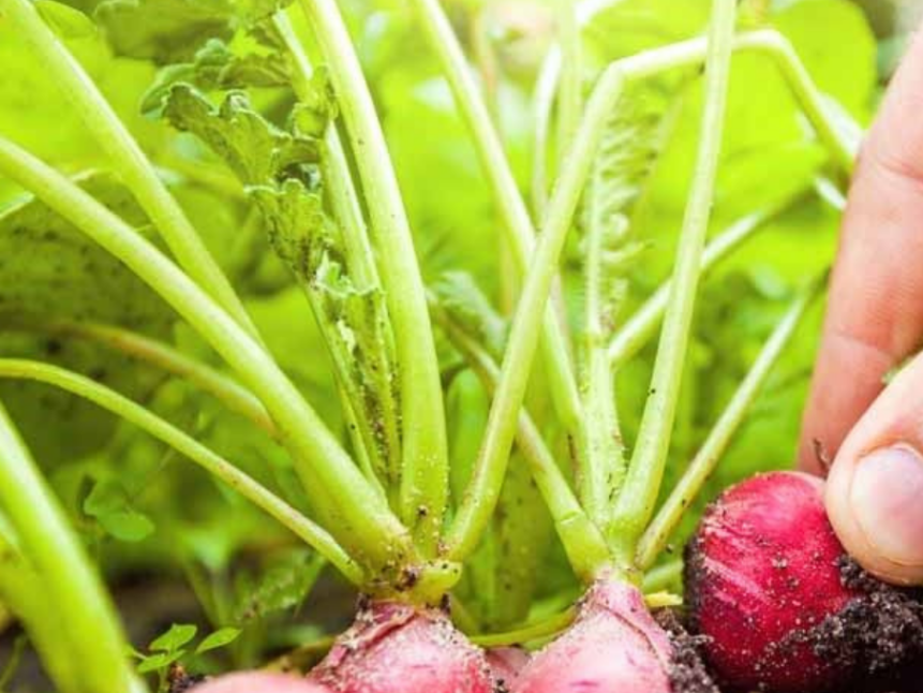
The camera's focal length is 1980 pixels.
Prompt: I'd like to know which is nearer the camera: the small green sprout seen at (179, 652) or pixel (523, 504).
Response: Should be the small green sprout seen at (179, 652).

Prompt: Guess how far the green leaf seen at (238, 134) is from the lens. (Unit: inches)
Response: The green leaf seen at (238, 134) sits about 9.2 in away.

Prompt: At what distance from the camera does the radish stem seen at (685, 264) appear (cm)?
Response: The radish stem seen at (685, 264) sits about 25.1 cm away.

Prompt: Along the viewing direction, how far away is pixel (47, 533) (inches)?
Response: Approximately 7.7 in.

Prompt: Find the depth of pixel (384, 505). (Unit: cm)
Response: The camera is 23.5 cm from pixel (384, 505).

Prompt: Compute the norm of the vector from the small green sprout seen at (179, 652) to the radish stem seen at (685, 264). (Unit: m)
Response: My estimate is 0.079 m.

